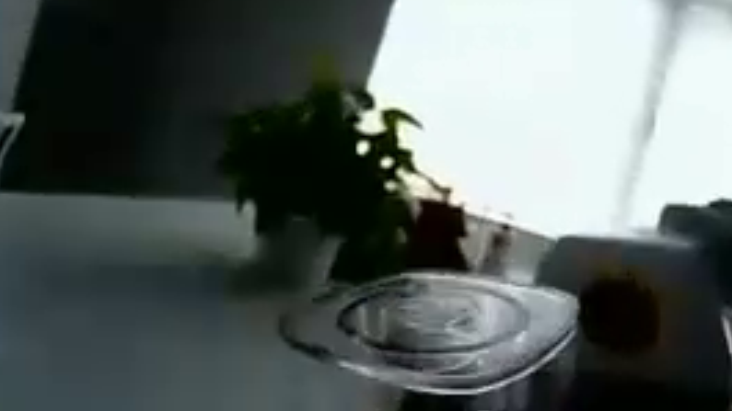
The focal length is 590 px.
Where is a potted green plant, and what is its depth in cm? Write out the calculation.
Position in the image: (321, 166)
Endpoints: (256, 214), (409, 151)
Size in the image = √((409 - 256)² + (214 - 151)²) = 165 px
True size ≈ 27.5 cm
Depth = focal length × true size / size in the image = 590 × 27.5 / 165 = 98.3 cm
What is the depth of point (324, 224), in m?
0.896
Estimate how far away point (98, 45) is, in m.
2.584
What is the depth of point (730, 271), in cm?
17.5
